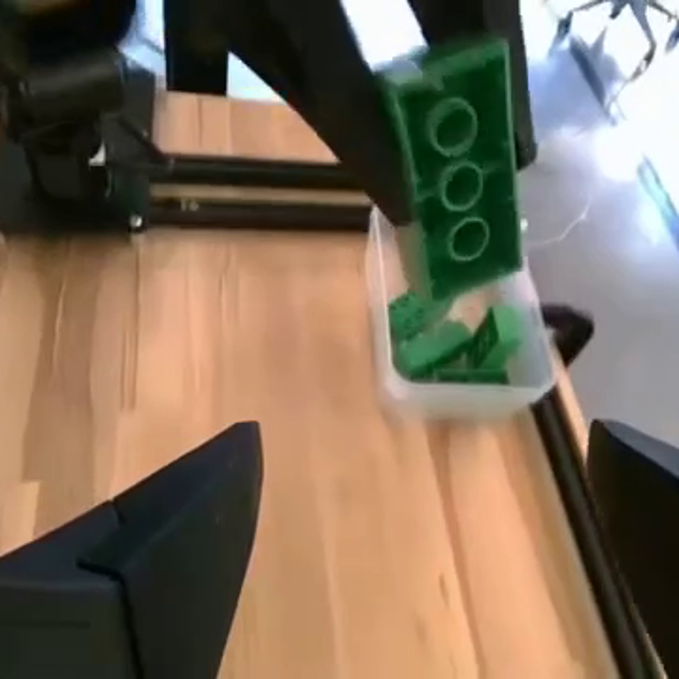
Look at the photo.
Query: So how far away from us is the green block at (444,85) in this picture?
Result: Its depth is about 15.2 cm.
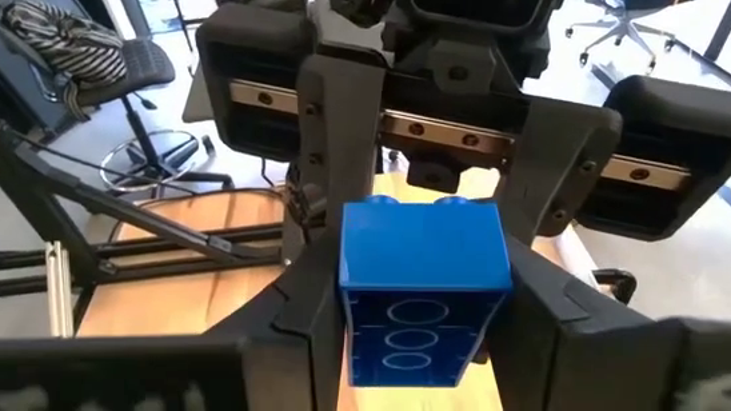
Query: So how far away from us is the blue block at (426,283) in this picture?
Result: Its depth is about 7.9 cm.
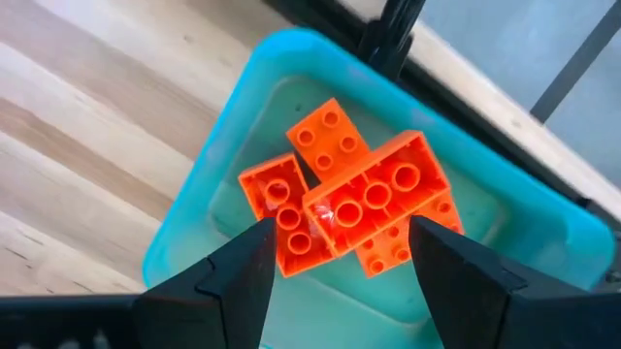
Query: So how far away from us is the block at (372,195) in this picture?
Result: Its depth is about 15.6 cm.
